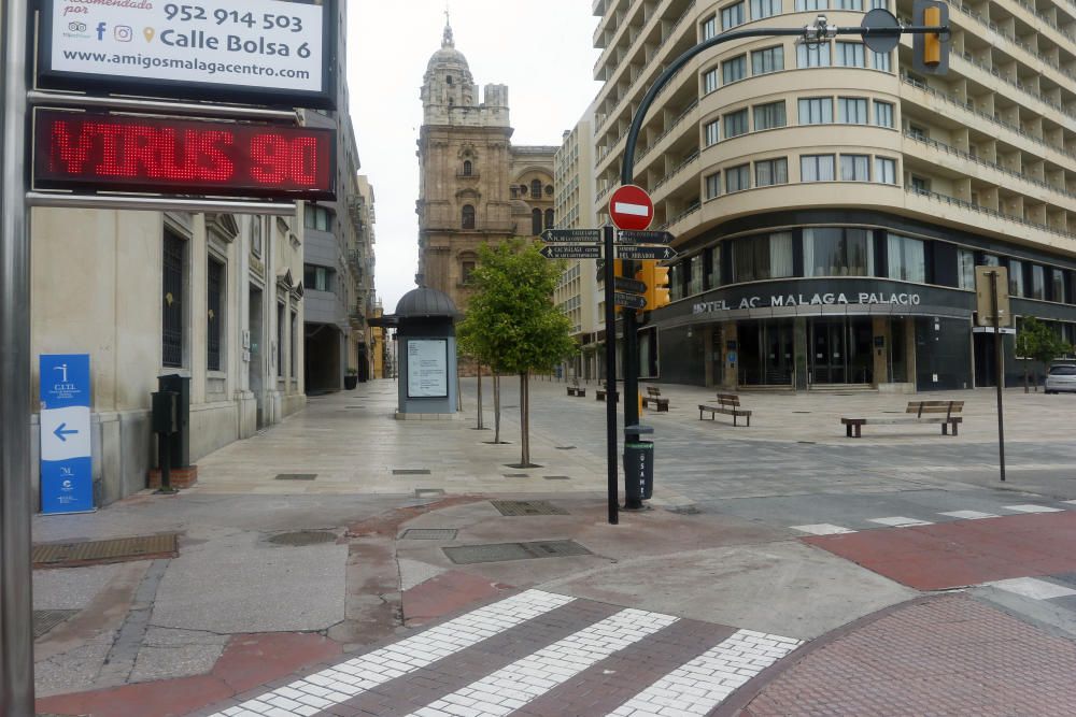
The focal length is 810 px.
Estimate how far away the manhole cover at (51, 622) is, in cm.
521.7
